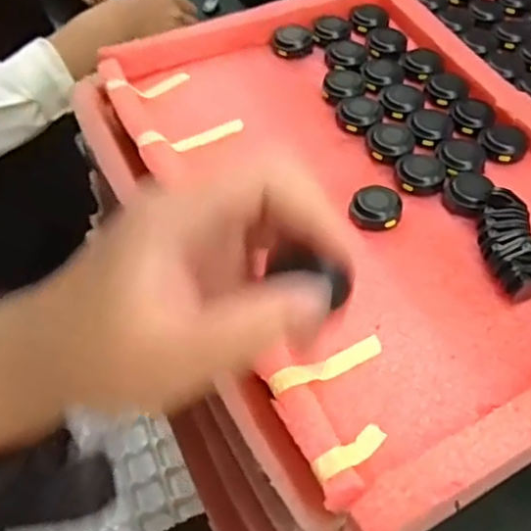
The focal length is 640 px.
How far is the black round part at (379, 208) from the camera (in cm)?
37.4
